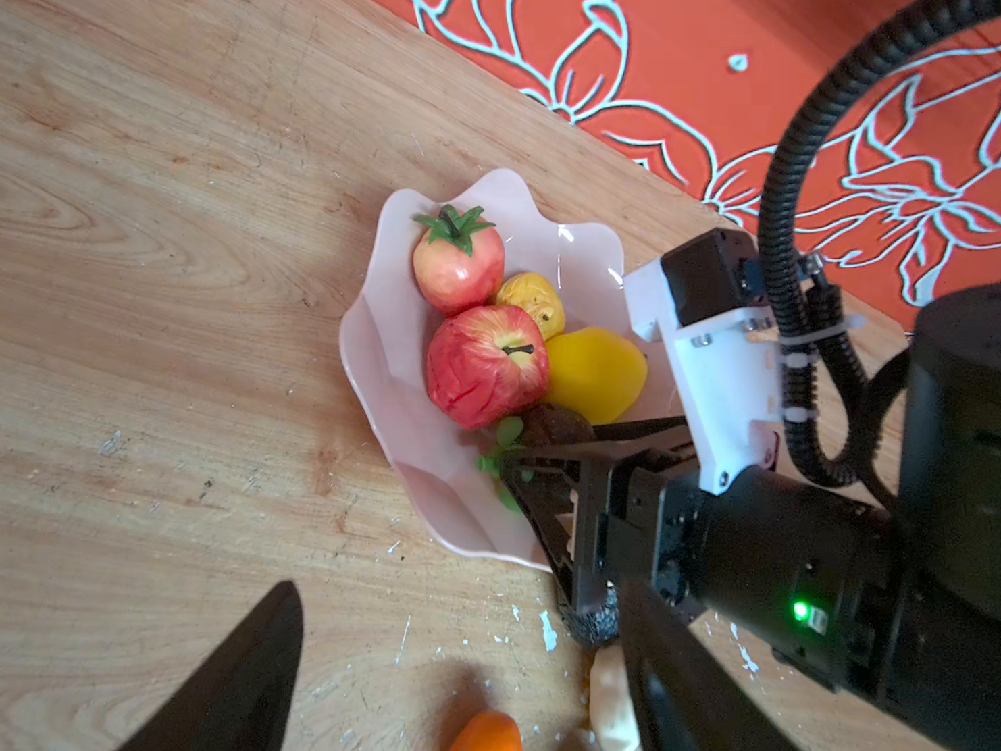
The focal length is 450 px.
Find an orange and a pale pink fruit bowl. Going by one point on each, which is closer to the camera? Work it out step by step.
Orange: pixel (486, 738), depth ~ 21.5 cm
Pale pink fruit bowl: pixel (395, 346), depth ~ 27.4 cm
Compare the depths: 21.5 < 27.4
Closer to the camera: orange
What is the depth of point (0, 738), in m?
0.173
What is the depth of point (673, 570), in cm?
17.4
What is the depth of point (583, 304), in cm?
35.5
